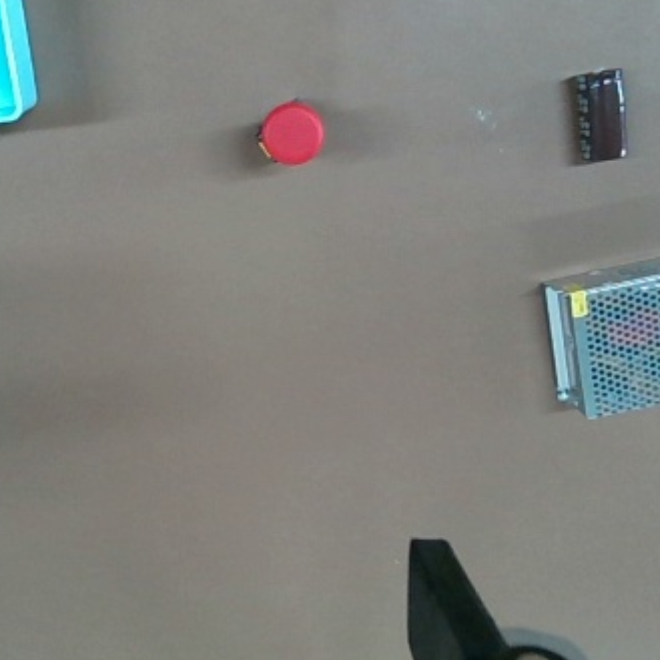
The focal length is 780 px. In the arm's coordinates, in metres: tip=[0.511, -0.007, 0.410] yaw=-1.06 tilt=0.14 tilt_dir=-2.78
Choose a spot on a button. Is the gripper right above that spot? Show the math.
Button: at (291, 135)
Spot straight below the gripper: (230, 222)
Gap right in the picture: about 0.041 m
Gap up in the picture: about 0.067 m
Picture right, in the arm's axes = (cos(yaw), sin(yaw)) = (cos(-1.06), sin(-1.06)) = (0.489, -0.872)
Picture up, in the arm's axes = (-sin(yaw), cos(yaw)) = (0.872, 0.489)
Move = gap right * picture right + gap up * picture up = 0.041 * (0.489, -0.872) + 0.067 * (0.872, 0.489) = (0.078, -0.003) m
Goal = tip + move = (0.511, -0.007) + (0.078, -0.003) = (0.589, -0.010) m
Length of the move = sqrt(0.078^2 + (-0.003)^2) = 0.078 m
Lined up (within 0.02 m)? 0.078 >= 0.02, so no
